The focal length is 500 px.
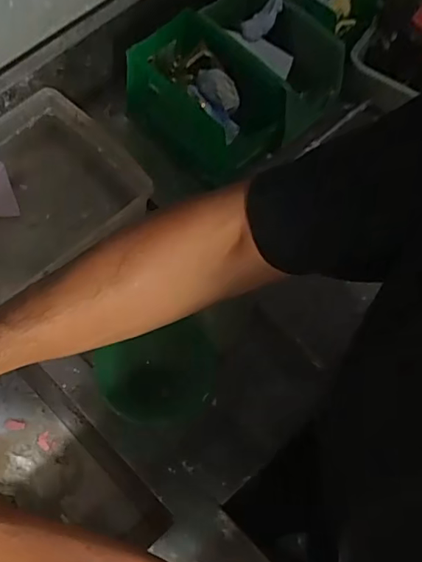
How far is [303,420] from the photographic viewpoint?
23.01 inches

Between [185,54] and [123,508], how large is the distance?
2.035 ft

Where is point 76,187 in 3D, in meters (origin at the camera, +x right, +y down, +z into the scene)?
(-0.167, -0.106, 0.631)

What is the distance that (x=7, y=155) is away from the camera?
62.3cm

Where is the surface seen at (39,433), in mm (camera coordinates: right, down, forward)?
(-289, 259, 776)

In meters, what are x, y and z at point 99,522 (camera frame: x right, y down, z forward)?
(-0.172, 0.383, 0.711)

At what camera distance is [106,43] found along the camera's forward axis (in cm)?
67.2

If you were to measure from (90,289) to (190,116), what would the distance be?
0.340 metres

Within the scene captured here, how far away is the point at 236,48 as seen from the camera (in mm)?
662

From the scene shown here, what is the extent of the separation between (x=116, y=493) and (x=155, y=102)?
550 millimetres

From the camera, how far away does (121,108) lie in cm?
69.7

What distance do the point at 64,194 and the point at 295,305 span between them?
305mm

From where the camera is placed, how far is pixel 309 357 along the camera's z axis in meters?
0.587

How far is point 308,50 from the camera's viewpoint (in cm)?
70.9

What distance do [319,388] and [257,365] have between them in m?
0.076

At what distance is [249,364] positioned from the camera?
0.582 m

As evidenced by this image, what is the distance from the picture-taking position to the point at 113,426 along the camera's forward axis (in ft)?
1.751

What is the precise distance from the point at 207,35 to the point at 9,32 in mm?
222
